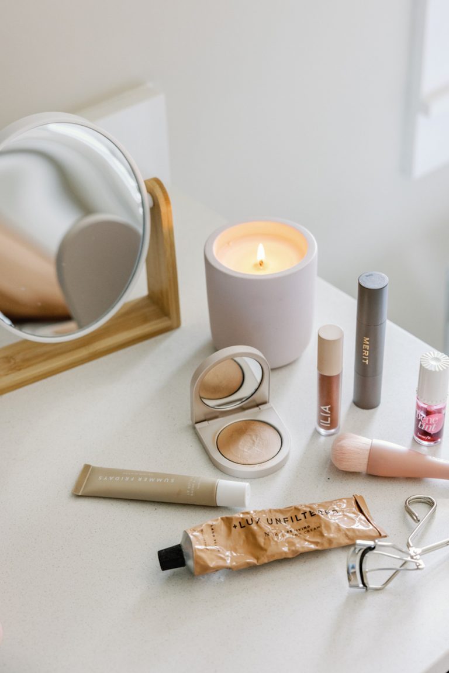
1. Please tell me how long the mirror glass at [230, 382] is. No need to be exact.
~52 millimeters
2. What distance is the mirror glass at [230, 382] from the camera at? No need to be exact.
~942 millimeters
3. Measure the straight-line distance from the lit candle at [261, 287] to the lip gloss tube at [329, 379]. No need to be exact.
~90 millimeters
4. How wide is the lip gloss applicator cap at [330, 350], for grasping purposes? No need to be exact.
~17 millimeters
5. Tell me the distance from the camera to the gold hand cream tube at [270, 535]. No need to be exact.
~833 millimeters
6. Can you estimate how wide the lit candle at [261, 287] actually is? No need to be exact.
~84 millimeters
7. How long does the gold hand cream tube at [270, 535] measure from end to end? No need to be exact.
~146 millimeters
